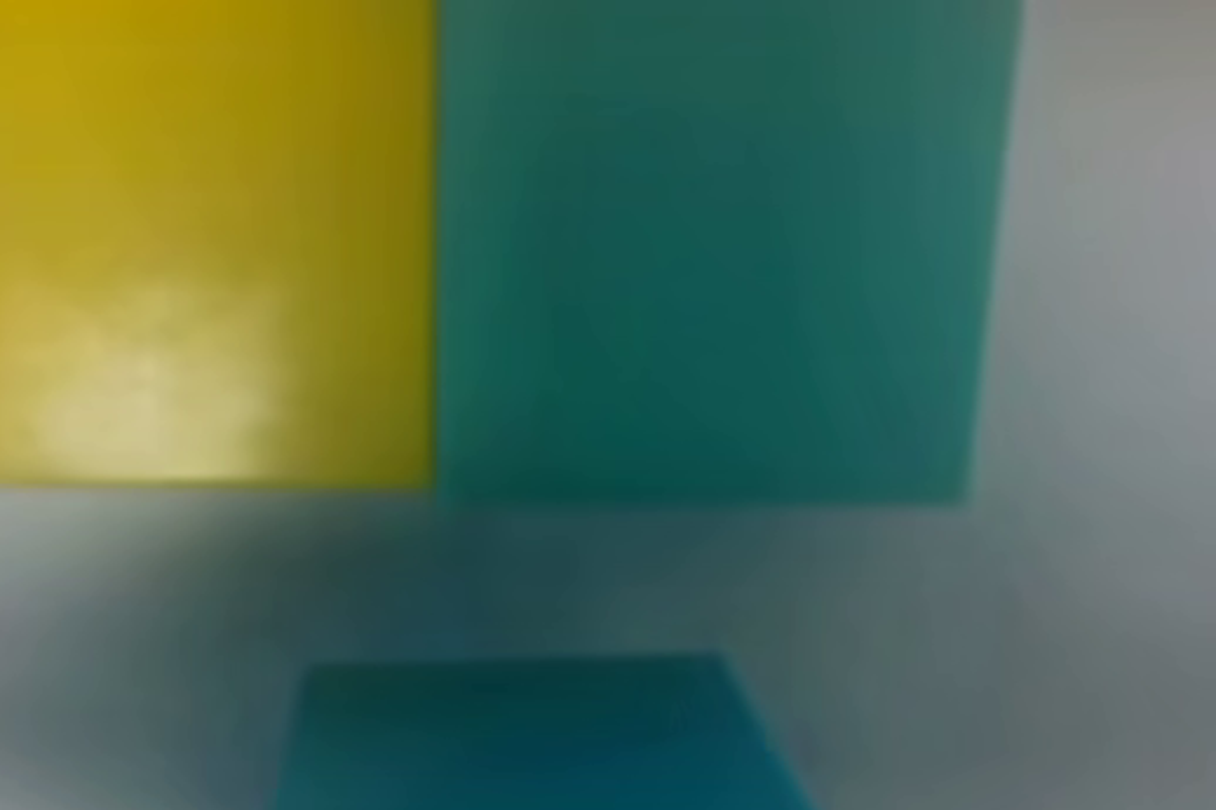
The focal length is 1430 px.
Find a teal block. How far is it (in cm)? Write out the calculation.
Position in the image: (717, 210)
Edges: (440, 251), (991, 251)
Size in pixels = 991 - 440 = 551 px
Physical size ≈ 3.8 cm
Depth = focal length × physical size / size in pixels = 1430 × 3.8 / 551 = 9.9 cm
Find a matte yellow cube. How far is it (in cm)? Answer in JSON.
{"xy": [139, 221], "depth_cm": 9.7}
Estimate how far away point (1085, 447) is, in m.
0.147
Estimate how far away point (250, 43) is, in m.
0.095
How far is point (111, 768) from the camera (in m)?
0.149
